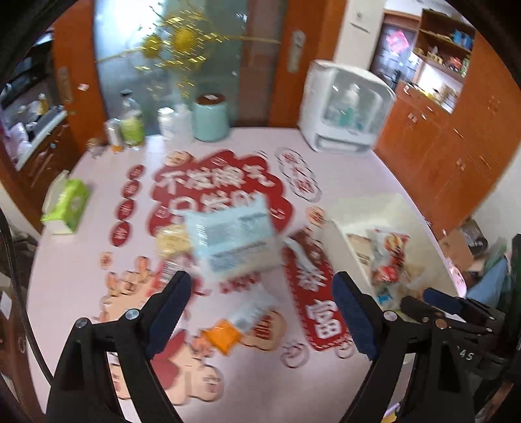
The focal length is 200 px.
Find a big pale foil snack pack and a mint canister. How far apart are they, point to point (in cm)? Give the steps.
Big pale foil snack pack: at (231, 240), depth: about 31.8 cm
Mint canister: at (210, 116), depth: about 50.4 cm
Difference across the image: about 34.0 cm
Depth difference = 50.4 - 31.8 = 18.6 cm
Total distance = sqrt(difference across the image^2 + depth difference^2) = sqrt(34.0^2 + 18.6^2) = 38.8 cm
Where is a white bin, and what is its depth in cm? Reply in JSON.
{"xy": [342, 247], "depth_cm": 31.6}
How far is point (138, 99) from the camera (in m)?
0.487
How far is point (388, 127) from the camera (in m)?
1.671
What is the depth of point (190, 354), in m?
0.244
